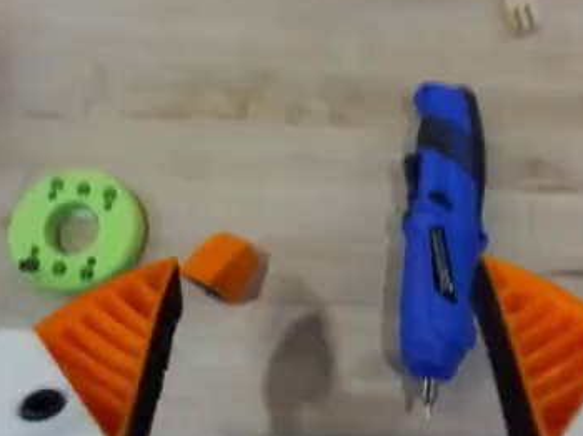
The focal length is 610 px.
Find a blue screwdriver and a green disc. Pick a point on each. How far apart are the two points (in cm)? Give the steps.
Blue screwdriver: pixel (447, 240), depth: about 38.1 cm
Green disc: pixel (72, 192), depth: about 41.9 cm
Difference across the image: about 25.2 cm
Depth difference = 41.9 - 38.1 = 3.8 cm
Straight-line distance = sqrt(difference across the image^2 + depth difference^2) = sqrt(25.2^2 + 3.8^2) = 25.5 cm
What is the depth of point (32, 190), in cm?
42.1
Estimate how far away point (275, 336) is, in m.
0.411
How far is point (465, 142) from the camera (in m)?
0.403
